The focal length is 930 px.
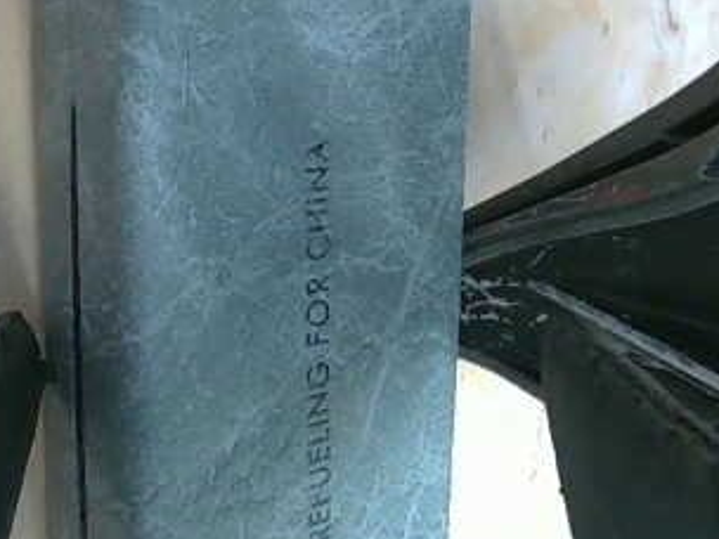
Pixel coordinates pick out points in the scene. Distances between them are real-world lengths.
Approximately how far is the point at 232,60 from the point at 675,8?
168 millimetres

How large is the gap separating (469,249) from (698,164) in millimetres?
44

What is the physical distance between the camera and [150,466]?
0.130 m

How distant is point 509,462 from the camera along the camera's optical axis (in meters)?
0.240

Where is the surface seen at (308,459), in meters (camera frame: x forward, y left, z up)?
(0.149, 0.008, -0.030)

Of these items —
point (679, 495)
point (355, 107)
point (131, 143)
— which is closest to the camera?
point (679, 495)

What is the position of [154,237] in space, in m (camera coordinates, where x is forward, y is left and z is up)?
(0.124, 0.028, 0.004)

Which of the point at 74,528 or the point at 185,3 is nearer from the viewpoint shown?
the point at 185,3

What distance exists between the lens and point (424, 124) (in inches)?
6.02

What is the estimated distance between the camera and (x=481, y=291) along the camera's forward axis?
0.173m

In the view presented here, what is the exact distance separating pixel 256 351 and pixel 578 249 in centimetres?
5.9

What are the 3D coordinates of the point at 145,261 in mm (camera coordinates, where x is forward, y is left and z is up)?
(124, 29, 1)

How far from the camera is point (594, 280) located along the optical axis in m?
0.163

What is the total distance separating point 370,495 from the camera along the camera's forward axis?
159mm

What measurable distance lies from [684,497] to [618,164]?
7.6 cm

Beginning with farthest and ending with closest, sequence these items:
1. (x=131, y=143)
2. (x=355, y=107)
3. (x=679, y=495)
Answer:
(x=355, y=107), (x=131, y=143), (x=679, y=495)

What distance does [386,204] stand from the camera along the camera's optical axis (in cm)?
15.0

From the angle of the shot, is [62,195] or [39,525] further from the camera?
[39,525]

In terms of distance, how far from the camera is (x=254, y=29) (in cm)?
12.9

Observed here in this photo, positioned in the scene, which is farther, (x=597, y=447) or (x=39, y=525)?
(x=39, y=525)

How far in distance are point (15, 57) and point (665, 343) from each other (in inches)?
4.58

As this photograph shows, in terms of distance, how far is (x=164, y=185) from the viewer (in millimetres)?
124

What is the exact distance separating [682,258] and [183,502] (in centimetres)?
8.8
